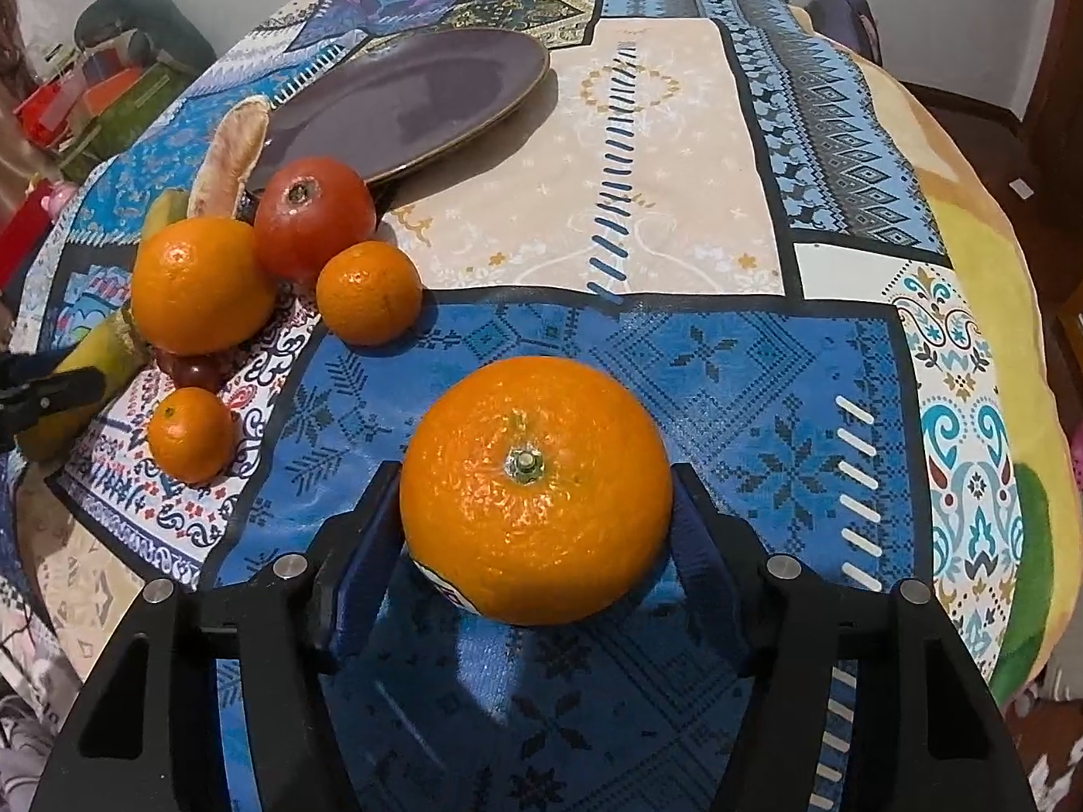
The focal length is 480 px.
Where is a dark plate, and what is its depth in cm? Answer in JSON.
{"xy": [411, 99], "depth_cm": 25.9}
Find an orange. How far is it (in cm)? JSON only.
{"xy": [536, 477], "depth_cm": 9.0}
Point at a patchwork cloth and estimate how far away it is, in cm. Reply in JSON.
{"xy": [699, 214], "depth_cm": 17.2}
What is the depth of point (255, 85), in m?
0.394
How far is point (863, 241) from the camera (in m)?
0.152
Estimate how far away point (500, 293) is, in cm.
16.8
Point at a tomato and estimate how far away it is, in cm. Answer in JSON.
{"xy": [316, 207], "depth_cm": 15.2}
